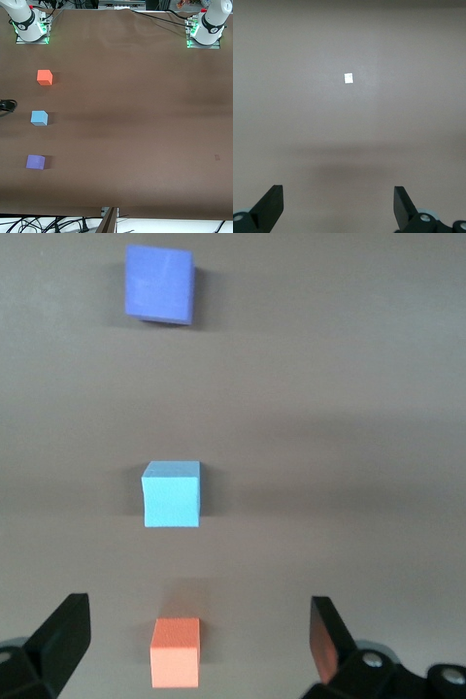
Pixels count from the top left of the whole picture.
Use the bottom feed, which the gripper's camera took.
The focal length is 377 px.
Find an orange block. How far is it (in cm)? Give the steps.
Pixel: (174, 651)
Edge pixels: (150, 653), (200, 653)
Size in the image = 200 - 150 = 50 px
Actual size ≈ 6.4 cm
Distance from the camera = focal length · actual size / size in the image = 377 · 6.4 / 50 = 48.3 cm
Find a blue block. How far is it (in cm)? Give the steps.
Pixel: (172, 493)
Edge pixels: (143, 494), (200, 494)
Size in the image = 200 - 143 = 57 px
Actual size ≈ 5.8 cm
Distance from the camera = focal length · actual size / size in the image = 377 · 5.8 / 57 = 38.4 cm
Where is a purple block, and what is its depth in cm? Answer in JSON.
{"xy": [160, 283], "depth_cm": 35.3}
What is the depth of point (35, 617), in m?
0.521
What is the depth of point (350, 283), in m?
0.414
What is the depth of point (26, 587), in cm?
50.7
